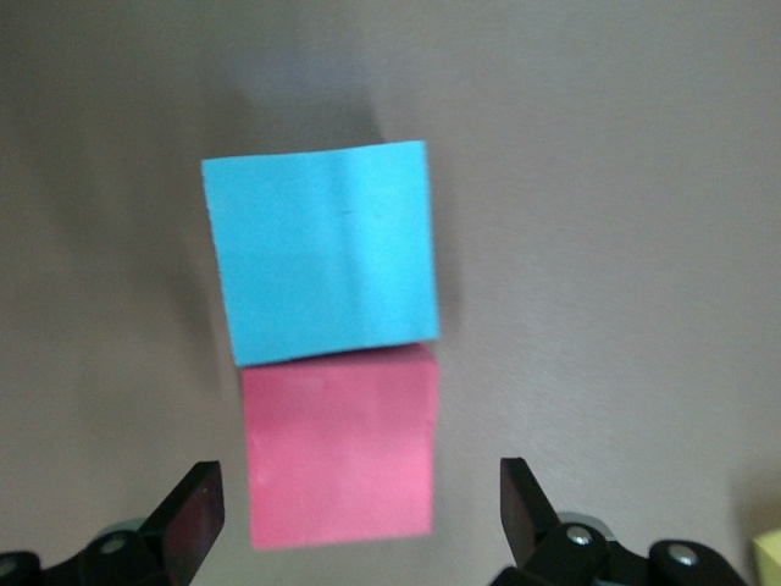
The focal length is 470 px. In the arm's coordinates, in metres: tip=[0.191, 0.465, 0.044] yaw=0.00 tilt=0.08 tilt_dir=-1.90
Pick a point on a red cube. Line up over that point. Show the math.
Red cube: at (339, 453)
Going straight down, the gripper lands at: (362, 466)
Error right in the picture ≈ -0.006 m
Error up in the picture ≈ 0.013 m
Picture right, in the arm's axes = (cos(yaw), sin(yaw)) = (cos(0.00), sin(0.00)) = (1.000, 0.000)
Picture up, in the arm's axes = (-sin(yaw), cos(yaw)) = (0.000, 1.000)
Move = error right × picture right + error up × picture up = -0.006 × (1.000, 0.000) + 0.013 × (0.000, 1.000) = (-0.006, 0.013) m
New position = tip + move = (0.191, 0.465) + (-0.006, 0.013) = (0.185, 0.478) m
Length of the move = √((-0.006)² + 0.013²) = 0.014 m
Lined up before moving (within 0.02 m)? 0.014 < 0.02, so yes
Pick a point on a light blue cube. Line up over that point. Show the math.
Light blue cube: at (323, 250)
Going straight down, the gripper lands at: (362, 466)
Error right in the picture ≈ -0.008 m
Error up in the picture ≈ 0.076 m
Picture right, in the arm's axes = (cos(yaw), sin(yaw)) = (cos(0.00), sin(0.00)) = (1.000, 0.000)
Picture up, in the arm's axes = (-sin(yaw), cos(yaw)) = (0.000, 1.000)
Move = error right × picture right + error up × picture up = -0.008 × (1.000, 0.000) + 0.076 × (0.000, 1.000) = (-0.008, 0.076) m
New position = tip + move = (0.191, 0.465) + (-0.008, 0.076) = (0.183, 0.541) m
Length of the move = √((-0.008)² + 0.076²) = 0.076 m
Lined up before moving (within 0.02 m)? 0.076 ≥ 0.02, so no
